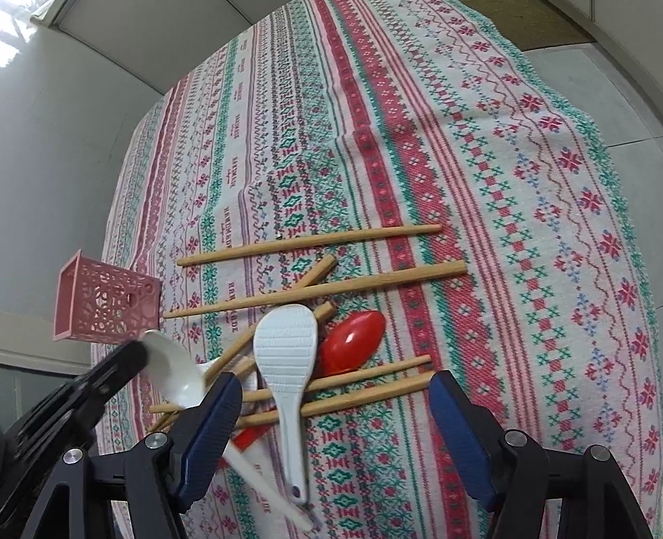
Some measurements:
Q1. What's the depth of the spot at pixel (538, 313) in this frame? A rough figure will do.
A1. Approx. 6 inches

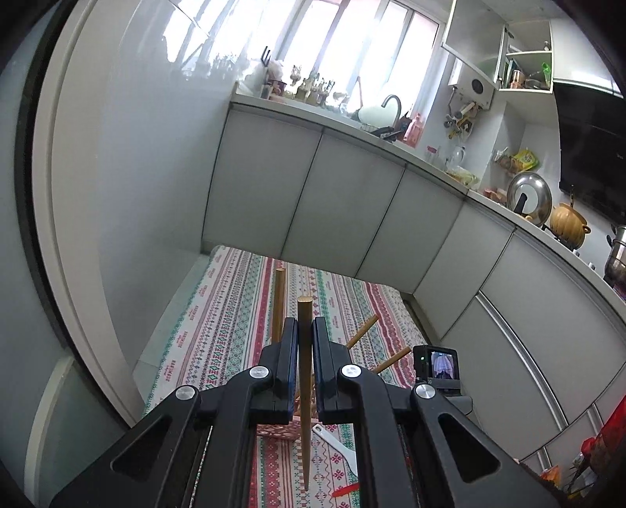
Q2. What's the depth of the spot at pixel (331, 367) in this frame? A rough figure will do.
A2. Approx. 3 inches

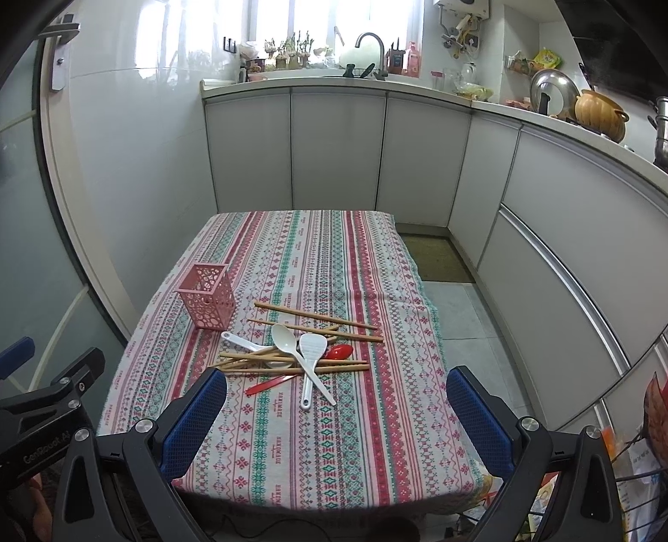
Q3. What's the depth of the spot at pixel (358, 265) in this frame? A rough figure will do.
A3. Approx. 25 inches

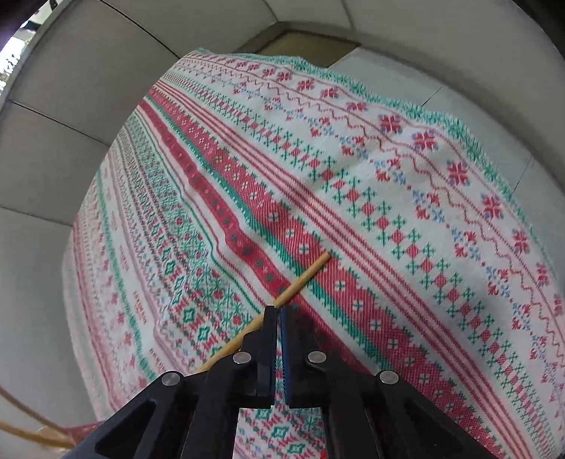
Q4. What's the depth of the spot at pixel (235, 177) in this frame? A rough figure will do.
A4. Approx. 7 inches

